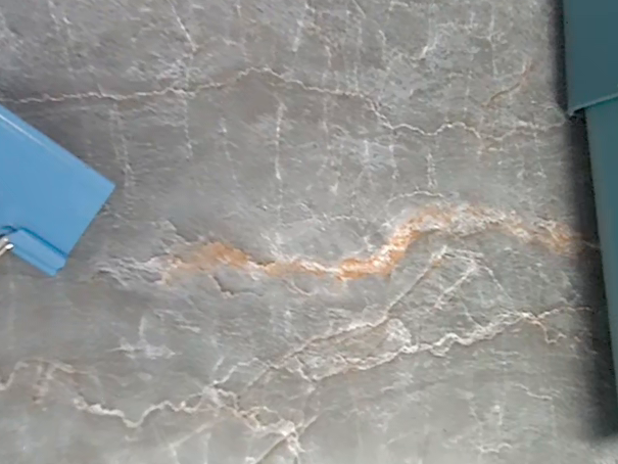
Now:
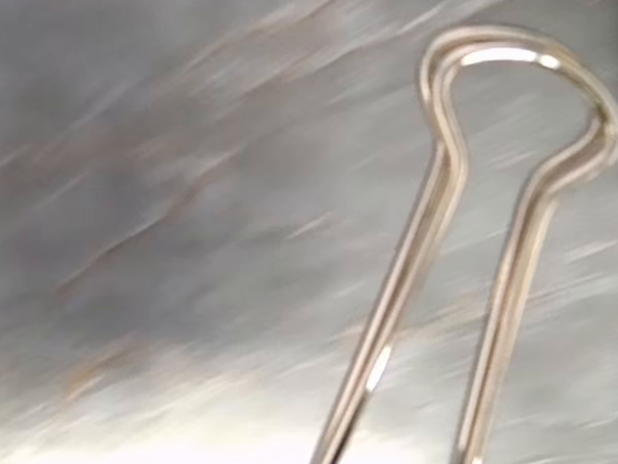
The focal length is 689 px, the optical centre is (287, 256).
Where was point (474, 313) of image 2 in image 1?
out of view
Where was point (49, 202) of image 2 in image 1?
[177, 446]
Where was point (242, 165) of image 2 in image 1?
[315, 432]
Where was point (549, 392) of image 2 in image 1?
out of view
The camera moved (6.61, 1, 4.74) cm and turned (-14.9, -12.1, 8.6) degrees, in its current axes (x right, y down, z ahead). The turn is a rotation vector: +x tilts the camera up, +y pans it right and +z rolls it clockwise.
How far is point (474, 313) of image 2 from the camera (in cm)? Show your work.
In image 1: out of view, so can't triangulate
Estimated depth ≈ 18.0 cm
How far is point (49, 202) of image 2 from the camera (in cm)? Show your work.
In image 1: (177, 446)
Lens distortion: small, but non-square pixels can throw off triangulation
Estimated depth ≈ 14.9 cm
